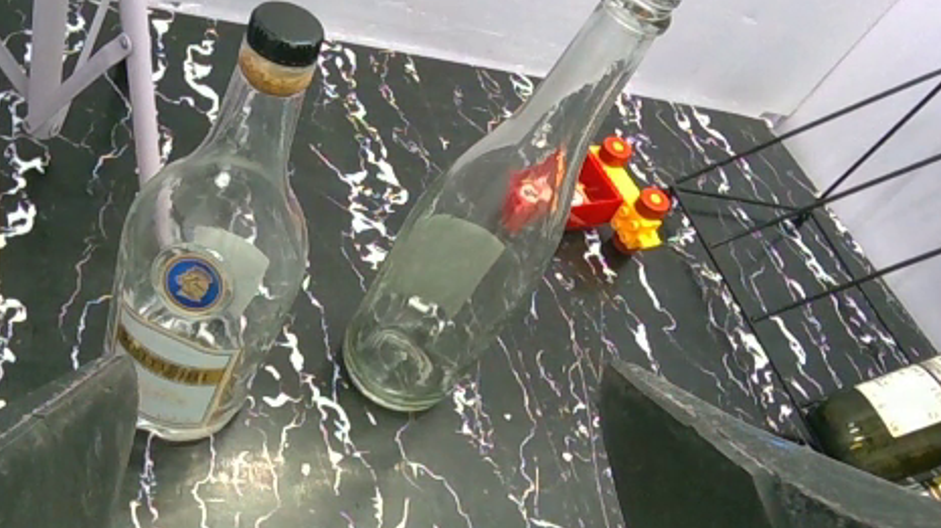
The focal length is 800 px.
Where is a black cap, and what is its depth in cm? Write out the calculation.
Pixel: (286, 33)
Edges: (249, 19), (319, 47)
Size in the image = sqrt((319 - 249)^2 + (47 - 19)^2) = 75 px
Actual size: about 2.7 cm
Distance from the camera = focal length * actual size / size in the image = 800 * 2.7 / 75 = 28.8 cm
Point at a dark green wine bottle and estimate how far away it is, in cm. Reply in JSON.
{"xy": [911, 421], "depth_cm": 56.3}
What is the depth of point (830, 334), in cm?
74.9
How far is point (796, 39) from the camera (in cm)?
92.1
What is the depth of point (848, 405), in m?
0.592
